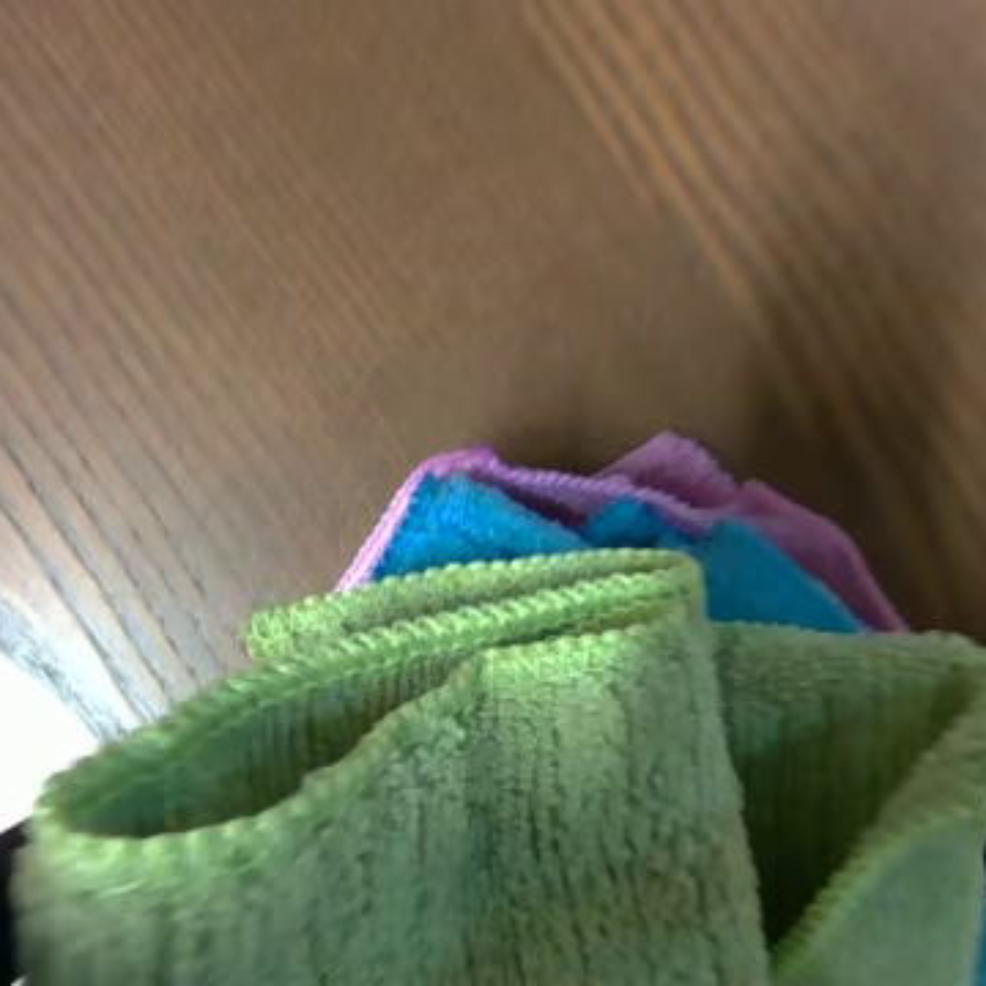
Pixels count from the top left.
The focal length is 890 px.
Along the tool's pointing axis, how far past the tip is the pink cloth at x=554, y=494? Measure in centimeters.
7.5 cm
